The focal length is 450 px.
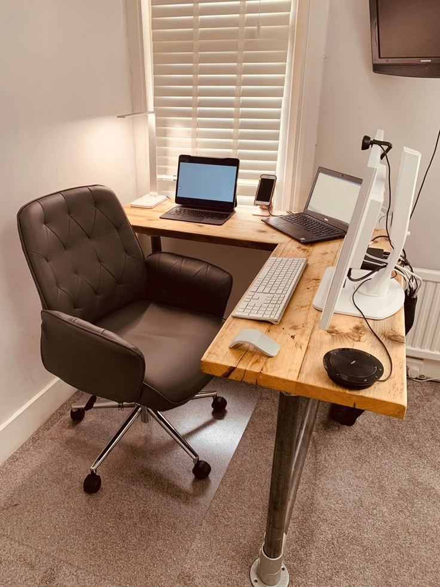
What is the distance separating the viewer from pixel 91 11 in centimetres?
195

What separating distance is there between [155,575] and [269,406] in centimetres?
91

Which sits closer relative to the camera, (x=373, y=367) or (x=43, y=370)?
(x=373, y=367)

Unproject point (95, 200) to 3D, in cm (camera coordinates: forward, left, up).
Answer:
(179, 50, 37)

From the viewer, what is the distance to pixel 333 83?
2002mm

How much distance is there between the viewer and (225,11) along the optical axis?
2070 millimetres

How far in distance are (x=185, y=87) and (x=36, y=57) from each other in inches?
31.1

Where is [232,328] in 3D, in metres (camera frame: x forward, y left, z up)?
(1.23, -0.03, -0.09)

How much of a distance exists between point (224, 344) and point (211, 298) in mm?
660

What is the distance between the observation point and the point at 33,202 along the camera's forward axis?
154 cm

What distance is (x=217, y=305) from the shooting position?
1804 millimetres

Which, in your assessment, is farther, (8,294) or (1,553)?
(8,294)

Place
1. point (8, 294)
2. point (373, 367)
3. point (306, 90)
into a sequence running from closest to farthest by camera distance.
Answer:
point (373, 367) < point (8, 294) < point (306, 90)

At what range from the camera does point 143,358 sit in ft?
4.47

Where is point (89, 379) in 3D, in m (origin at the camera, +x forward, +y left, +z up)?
(1.46, 0.42, -0.28)

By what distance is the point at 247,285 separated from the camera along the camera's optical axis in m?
2.48

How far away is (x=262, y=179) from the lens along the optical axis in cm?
218

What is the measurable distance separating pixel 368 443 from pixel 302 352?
1026mm

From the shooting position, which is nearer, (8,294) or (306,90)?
(8,294)

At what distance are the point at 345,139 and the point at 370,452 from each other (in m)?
1.39

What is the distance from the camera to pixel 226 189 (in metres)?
2.20

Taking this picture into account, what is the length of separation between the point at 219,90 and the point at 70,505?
76.3 inches

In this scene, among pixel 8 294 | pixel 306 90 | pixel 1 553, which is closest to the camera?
pixel 1 553
